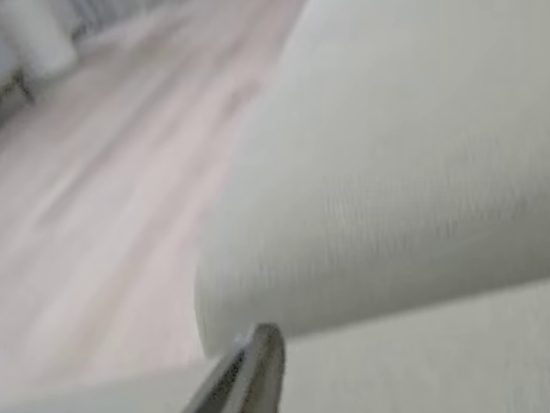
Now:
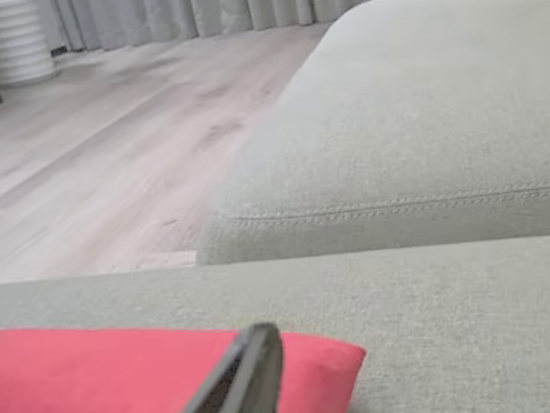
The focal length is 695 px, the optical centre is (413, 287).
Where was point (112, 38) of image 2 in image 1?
[124, 7]
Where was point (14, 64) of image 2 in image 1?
[38, 57]
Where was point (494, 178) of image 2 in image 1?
[476, 194]
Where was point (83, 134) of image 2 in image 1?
[112, 125]
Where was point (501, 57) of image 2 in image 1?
[482, 13]
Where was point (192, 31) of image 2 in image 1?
out of view
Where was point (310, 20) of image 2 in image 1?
out of view
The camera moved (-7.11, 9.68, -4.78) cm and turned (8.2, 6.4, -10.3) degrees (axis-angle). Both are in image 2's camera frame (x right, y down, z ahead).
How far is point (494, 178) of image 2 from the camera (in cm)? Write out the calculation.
In image 1: (476, 194)
Lens distortion: small
Corrected for the turn = (476, 194) rotated by (-8.2, -6.4, 10.3) degrees = (405, 299)
Parallax in y = 299 - 178 = 121 px
Pixels from centre = 299 - 287 = 12 px
Depth = (focal length * move down - pixels from centre * move ahead) / parallax = (695 * 9.68 - 12 * (-4.78)) / 121 = (6727.6 - (-57.36)) / 121 = 6784.96 / 121 = 56.1 cm
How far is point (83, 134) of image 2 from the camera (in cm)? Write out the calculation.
In image 1: (112, 125)
Lens distortion: small
Corrected for the turn = (112, 125) rotated by (-8.2, -6.4, 10.3) degrees = (52, 162)
Parallax in x = 52 - 83 = -31 px
Pixels from centre = 52 - 413 = -361 px
Depth = (focal length * move right - pixels from centre * move ahead) / parallax = (695 * (-7.11) - (-361) * (-4.78)) / (-31) = (-4941.45 - 1725.58) / (-31) = -6667.03 / (-31) = 215.1 cm
